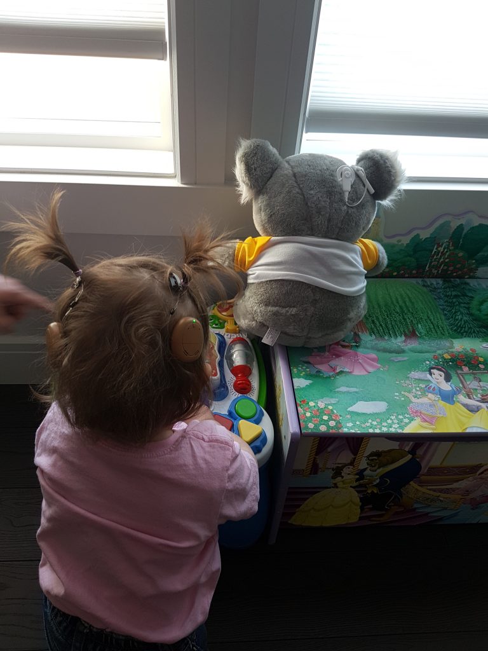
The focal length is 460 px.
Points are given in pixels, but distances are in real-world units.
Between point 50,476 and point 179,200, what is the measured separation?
0.53 metres

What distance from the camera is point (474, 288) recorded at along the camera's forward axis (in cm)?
100

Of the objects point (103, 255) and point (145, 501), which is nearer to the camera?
point (145, 501)

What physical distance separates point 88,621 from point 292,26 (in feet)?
2.79

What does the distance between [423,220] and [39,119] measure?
2.52 ft

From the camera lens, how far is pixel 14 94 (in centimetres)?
84

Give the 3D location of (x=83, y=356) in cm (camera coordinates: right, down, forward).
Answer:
(-16, 3, 48)

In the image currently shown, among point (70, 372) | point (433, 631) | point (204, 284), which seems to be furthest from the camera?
point (433, 631)

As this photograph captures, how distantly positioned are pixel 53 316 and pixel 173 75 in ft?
1.48

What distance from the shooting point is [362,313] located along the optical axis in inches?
33.8

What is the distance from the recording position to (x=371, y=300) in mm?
950

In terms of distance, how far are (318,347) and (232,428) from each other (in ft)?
0.72

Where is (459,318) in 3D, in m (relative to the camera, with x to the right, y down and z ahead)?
(0.43, -0.01, 0.93)

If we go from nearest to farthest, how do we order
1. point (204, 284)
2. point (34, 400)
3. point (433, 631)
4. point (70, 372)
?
point (70, 372) → point (204, 284) → point (433, 631) → point (34, 400)

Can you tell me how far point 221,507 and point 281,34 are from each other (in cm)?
67

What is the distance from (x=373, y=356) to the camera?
0.84 metres

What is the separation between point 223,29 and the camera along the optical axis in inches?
26.9

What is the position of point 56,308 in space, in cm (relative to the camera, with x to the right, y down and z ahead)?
(-21, -2, 52)

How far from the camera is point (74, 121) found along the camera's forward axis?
87 centimetres

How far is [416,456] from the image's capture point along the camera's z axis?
79 cm

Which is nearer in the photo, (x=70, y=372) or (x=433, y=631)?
(x=70, y=372)

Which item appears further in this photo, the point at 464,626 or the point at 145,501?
the point at 464,626

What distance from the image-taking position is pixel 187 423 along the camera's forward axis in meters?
0.64
